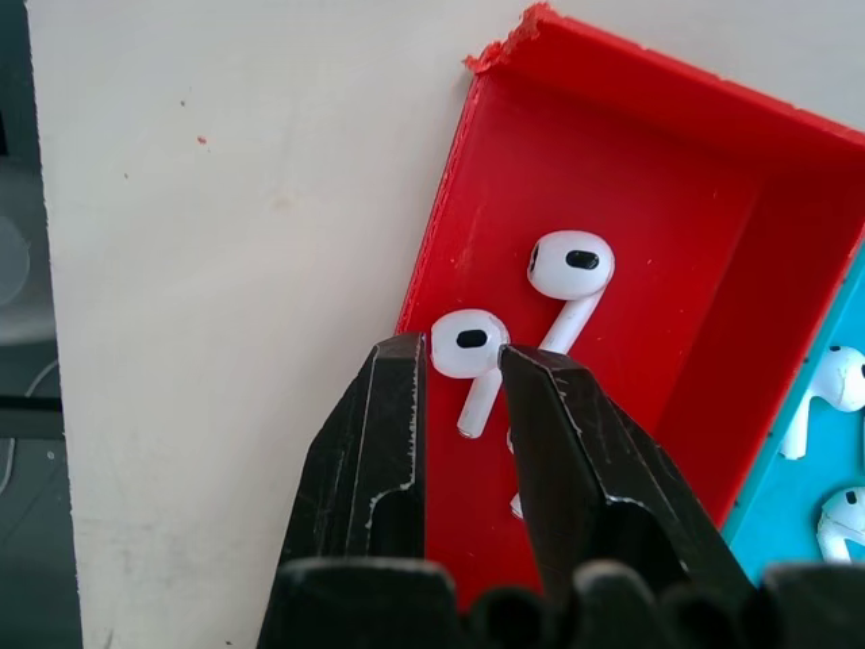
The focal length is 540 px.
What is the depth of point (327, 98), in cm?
11.4
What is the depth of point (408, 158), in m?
0.117
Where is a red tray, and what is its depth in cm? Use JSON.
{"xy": [722, 192], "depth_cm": 11.9}
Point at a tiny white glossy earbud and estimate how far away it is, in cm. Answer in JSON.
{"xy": [572, 264], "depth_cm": 11.1}
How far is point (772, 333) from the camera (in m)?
0.110
